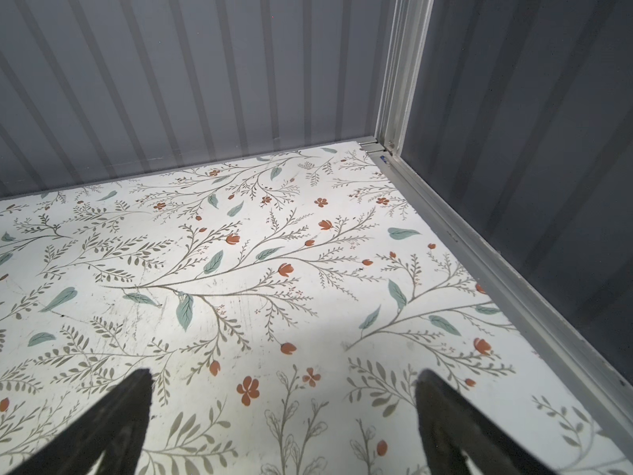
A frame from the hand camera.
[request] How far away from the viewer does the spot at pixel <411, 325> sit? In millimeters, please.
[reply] 227
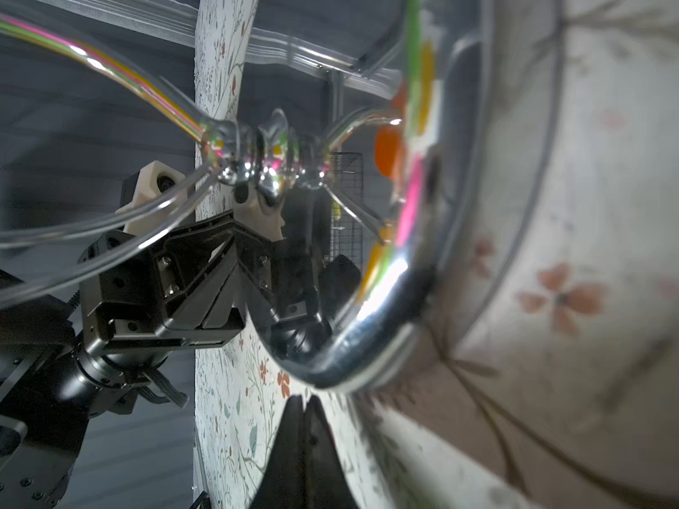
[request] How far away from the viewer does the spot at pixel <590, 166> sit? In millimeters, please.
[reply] 47
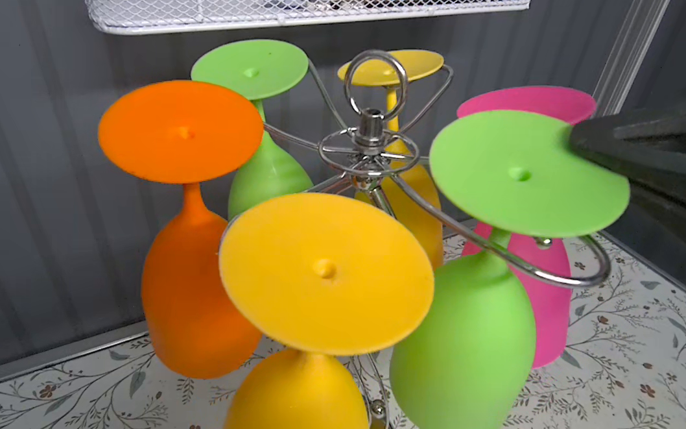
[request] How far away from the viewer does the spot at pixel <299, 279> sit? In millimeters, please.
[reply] 145
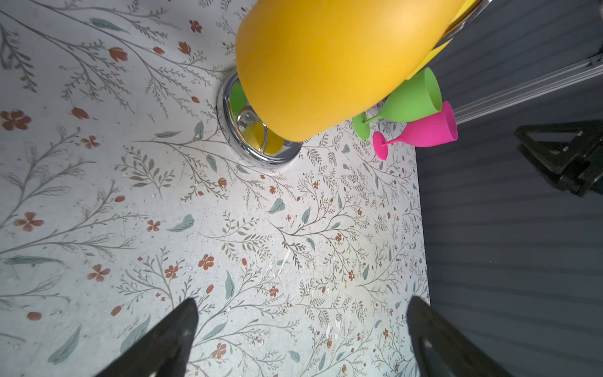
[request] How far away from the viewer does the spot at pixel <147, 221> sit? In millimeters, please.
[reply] 221
